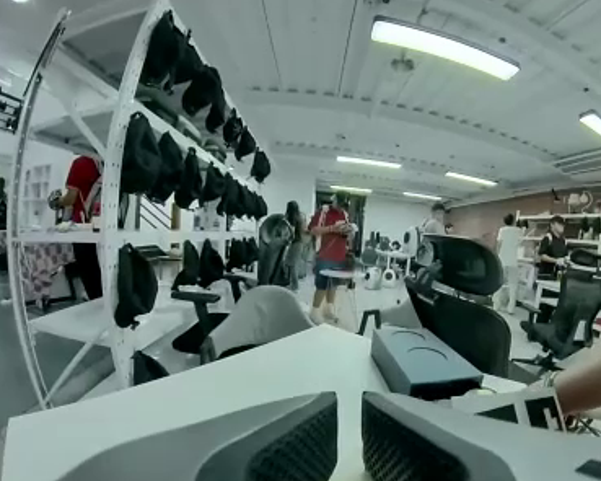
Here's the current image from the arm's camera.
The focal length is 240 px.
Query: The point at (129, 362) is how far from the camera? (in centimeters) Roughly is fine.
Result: About 73 cm.
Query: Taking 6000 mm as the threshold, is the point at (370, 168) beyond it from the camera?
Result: No.
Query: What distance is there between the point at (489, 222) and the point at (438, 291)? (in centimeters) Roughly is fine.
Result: About 438 cm.
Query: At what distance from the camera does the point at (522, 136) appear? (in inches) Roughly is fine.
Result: About 109 in.
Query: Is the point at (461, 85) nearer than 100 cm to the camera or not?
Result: No.
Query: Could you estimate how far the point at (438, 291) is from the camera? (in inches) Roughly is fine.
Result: About 29 in.
